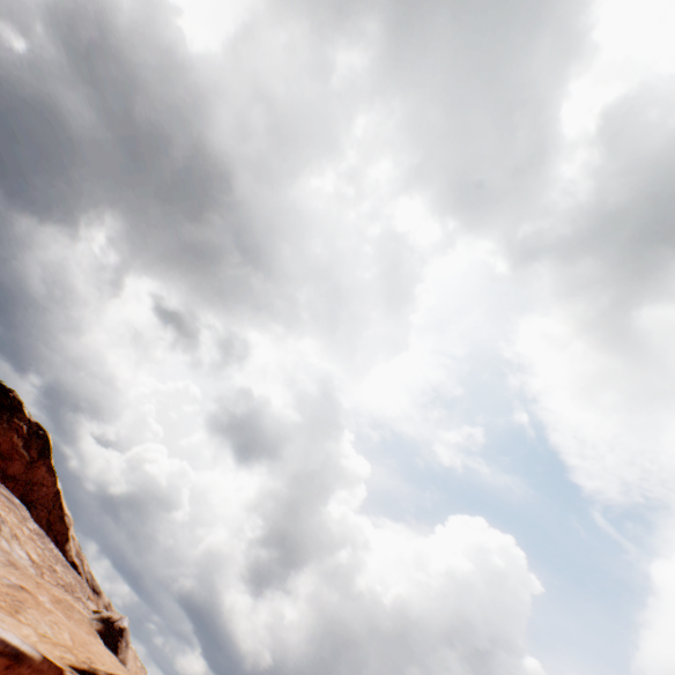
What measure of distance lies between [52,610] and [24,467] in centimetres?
4396

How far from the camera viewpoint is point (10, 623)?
9.49 metres

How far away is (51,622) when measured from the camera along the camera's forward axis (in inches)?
453

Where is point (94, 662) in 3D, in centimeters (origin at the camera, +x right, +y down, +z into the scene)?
(-707, 949, 1068)

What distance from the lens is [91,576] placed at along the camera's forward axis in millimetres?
51162

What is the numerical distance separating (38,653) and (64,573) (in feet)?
97.6

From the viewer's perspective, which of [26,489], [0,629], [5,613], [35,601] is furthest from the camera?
[26,489]

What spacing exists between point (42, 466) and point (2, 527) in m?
35.8

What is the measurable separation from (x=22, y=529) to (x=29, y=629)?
28271mm

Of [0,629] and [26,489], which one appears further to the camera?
[26,489]

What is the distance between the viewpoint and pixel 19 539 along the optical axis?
93.2ft

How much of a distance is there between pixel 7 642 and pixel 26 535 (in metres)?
29.7

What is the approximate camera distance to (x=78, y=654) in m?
10.4

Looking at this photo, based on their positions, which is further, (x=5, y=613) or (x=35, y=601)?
(x=35, y=601)

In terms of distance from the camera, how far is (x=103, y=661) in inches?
455

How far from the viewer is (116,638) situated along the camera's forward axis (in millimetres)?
24204

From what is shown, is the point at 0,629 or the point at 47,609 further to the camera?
the point at 47,609

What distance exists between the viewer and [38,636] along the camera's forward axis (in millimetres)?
9873

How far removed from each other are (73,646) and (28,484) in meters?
45.1

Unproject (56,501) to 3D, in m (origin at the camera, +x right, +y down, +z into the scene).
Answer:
(-35.40, 20.68, 46.31)

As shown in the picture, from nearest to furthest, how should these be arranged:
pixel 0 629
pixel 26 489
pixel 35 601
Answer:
pixel 0 629, pixel 35 601, pixel 26 489

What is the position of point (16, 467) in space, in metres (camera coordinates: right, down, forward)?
(-38.70, 15.79, 44.41)

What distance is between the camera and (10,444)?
148 ft
